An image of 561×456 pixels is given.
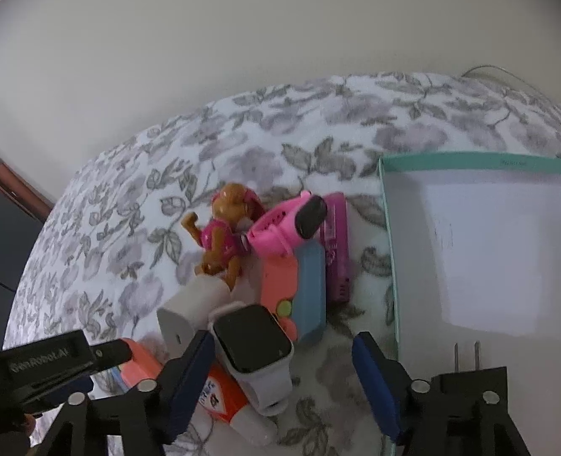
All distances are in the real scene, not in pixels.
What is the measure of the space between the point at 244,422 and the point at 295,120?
28.2 cm

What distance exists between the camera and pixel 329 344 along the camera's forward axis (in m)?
0.14

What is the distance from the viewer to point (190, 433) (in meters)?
0.13

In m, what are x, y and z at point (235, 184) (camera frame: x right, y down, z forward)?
(-0.032, -0.032, 0.184)

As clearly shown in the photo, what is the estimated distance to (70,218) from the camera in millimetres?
418

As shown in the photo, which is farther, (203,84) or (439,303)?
(203,84)

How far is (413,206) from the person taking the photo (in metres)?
0.17

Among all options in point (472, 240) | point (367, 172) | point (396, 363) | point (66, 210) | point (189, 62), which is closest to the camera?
point (396, 363)

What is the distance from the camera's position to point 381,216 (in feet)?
0.57

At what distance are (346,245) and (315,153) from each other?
10.6cm

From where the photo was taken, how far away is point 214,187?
0.26 meters

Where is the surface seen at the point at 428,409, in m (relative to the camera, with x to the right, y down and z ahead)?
(0.045, 0.052, 0.053)

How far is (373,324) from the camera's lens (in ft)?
0.45

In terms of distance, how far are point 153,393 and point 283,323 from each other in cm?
8.1

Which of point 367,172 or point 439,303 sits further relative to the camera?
point 367,172

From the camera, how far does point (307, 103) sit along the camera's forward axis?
29.0 cm

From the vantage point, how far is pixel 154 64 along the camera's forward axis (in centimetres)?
36.9

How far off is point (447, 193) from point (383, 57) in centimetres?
26.2

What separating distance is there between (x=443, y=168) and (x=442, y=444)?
0.563ft

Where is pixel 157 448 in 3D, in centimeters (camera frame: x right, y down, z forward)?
(-3.1, 5.3, 4.1)

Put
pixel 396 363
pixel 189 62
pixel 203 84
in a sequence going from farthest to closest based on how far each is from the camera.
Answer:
pixel 203 84 > pixel 189 62 > pixel 396 363

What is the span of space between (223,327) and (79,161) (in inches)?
33.62
